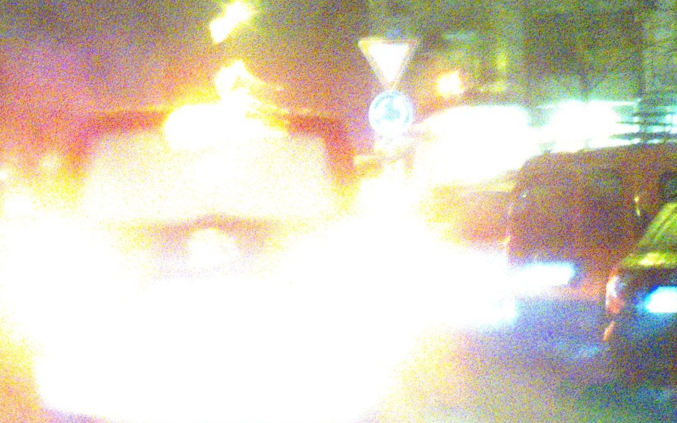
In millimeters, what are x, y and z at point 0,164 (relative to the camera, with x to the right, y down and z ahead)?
(-11106, -1526, 61474)

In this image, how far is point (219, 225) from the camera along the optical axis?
984cm

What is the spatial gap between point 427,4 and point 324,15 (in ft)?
4.77

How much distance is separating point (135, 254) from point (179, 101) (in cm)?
83

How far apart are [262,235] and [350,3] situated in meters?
17.0

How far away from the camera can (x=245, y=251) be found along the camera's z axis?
9.85 metres

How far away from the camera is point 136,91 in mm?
9898

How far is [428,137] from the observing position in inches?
1049

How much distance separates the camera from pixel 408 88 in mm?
26622

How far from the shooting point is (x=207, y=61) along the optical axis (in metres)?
9.77

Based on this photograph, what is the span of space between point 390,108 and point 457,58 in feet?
3.80

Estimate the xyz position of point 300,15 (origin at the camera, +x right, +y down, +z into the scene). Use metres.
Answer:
(-0.54, -2.76, 26.62)

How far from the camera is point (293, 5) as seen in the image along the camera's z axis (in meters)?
26.3

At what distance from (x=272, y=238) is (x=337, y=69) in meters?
16.9

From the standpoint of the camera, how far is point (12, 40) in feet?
199

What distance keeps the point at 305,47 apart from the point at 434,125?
212 cm

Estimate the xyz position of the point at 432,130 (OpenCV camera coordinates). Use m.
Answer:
(1.33, -1.13, 26.61)

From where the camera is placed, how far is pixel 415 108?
2659cm
